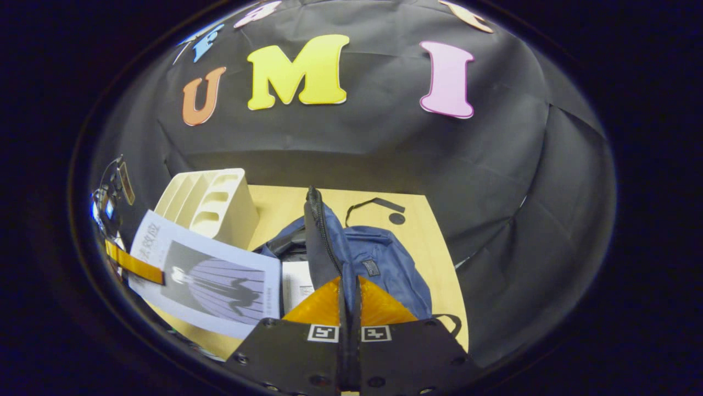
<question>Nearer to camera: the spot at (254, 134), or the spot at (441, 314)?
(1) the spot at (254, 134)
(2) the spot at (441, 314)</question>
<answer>(2) the spot at (441, 314)</answer>
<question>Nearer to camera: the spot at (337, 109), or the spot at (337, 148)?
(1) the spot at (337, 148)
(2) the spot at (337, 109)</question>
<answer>(2) the spot at (337, 109)</answer>
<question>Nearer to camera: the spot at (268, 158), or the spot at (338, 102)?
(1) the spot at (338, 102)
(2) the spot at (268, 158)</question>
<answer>(1) the spot at (338, 102)</answer>
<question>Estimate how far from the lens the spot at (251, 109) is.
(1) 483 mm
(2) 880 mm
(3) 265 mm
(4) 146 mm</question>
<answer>(1) 483 mm</answer>
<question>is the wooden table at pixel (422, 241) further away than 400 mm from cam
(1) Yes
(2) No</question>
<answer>(1) Yes</answer>
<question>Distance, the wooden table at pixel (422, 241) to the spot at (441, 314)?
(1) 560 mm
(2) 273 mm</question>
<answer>(2) 273 mm</answer>
